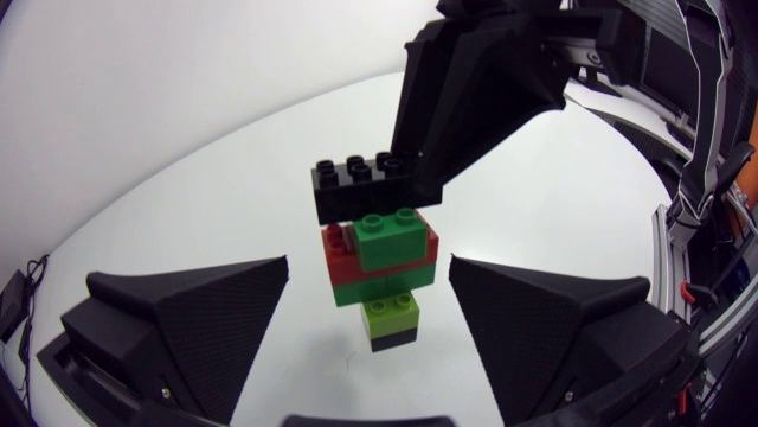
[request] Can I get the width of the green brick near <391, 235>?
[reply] around 0.023 meters
